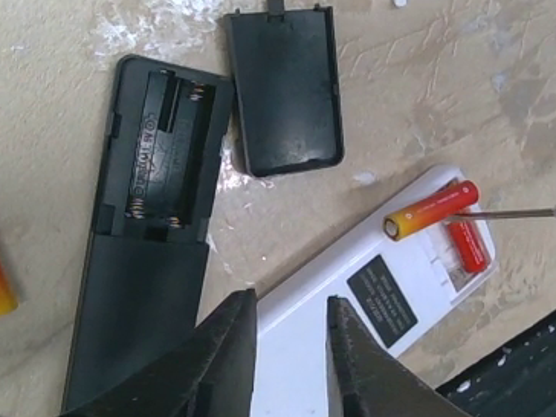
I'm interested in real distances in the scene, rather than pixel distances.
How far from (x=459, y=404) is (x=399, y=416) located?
0.22m

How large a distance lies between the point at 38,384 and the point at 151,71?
0.356 ft

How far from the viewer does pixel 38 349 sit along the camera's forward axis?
19.8cm

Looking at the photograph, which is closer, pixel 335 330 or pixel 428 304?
pixel 335 330

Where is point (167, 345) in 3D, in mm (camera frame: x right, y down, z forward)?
(-37, 46, 203)

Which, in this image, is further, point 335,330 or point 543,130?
point 543,130

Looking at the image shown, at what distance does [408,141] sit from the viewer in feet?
0.78

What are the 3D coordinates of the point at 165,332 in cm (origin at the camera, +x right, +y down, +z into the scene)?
(-3.7, 4.1, 20.2)

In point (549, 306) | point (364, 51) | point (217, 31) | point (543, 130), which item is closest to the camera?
point (217, 31)

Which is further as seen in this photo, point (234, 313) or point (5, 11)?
point (5, 11)

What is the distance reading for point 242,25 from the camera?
0.20m

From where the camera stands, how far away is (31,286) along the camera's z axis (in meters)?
0.19

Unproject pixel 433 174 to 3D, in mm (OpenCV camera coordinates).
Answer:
(62, -13, 234)

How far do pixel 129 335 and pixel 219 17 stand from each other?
109 mm

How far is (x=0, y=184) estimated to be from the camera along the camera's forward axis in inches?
7.27

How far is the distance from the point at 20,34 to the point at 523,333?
0.25 m

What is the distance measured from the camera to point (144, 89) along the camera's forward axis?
0.18 metres

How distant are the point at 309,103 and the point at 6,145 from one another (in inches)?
3.86

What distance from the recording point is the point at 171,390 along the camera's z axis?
8.8 cm

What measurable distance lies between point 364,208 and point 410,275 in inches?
1.26

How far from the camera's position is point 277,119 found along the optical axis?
208 mm

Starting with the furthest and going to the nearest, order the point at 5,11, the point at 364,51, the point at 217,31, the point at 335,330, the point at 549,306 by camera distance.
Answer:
the point at 549,306
the point at 364,51
the point at 217,31
the point at 5,11
the point at 335,330

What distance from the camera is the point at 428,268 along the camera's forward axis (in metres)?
0.23
